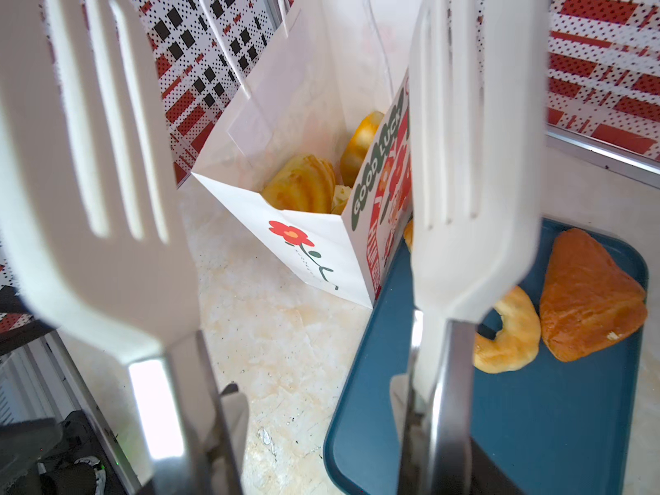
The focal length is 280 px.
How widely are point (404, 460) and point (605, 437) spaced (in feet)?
1.23

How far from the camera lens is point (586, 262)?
1.032ft

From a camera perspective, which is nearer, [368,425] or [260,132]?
[260,132]

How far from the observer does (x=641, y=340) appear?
0.31 m

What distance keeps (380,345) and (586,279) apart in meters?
0.23

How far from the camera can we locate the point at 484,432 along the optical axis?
12.41 inches

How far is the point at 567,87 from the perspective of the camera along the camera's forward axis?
40.9 cm

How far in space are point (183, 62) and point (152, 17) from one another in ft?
0.24

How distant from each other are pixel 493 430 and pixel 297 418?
0.745 feet

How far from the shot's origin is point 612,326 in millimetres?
305

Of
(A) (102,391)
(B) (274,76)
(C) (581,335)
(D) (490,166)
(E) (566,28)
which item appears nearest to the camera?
(D) (490,166)

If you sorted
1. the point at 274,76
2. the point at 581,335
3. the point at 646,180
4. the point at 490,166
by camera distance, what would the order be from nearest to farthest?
the point at 490,166 → the point at 274,76 → the point at 581,335 → the point at 646,180

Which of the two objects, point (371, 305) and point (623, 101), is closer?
point (371, 305)

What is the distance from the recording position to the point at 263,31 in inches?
23.62

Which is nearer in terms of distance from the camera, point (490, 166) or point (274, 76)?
point (490, 166)

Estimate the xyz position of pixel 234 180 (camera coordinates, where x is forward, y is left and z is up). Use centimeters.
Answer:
(21.2, 7.4, 4.9)

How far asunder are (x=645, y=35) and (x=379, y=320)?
0.44 meters

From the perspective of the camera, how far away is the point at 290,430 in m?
0.36

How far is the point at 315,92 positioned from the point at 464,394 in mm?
292

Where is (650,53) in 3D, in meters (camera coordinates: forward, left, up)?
(0.331, -0.376, 0.214)

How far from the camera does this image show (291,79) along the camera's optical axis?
0.24 meters

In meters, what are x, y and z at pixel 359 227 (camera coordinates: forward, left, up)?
(0.183, -0.019, 0.013)

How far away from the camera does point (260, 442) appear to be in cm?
36.2
